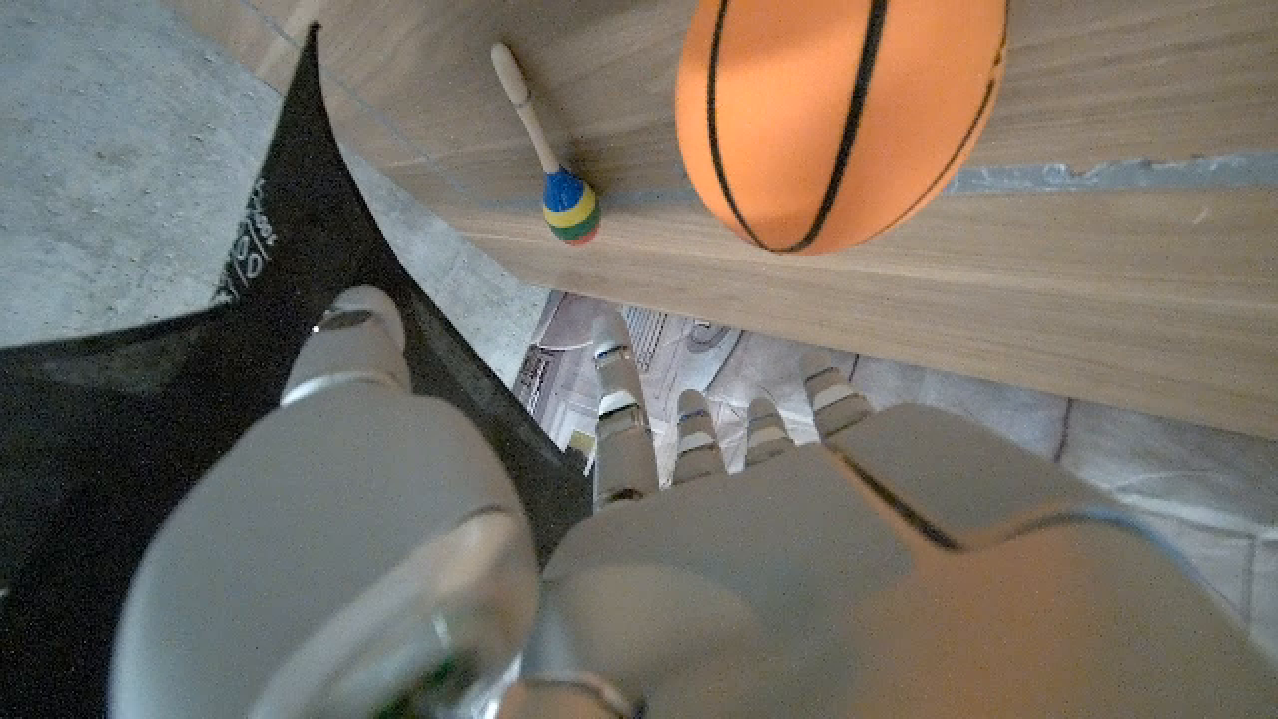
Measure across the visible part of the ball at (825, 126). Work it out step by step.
Actual size ≈ 11.1 cm
Edges: (677, 126), (983, 126)
Size in pixels = 983 - 677 = 306 px
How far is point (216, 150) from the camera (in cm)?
64.8
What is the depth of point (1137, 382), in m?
0.34
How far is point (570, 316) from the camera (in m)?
0.89
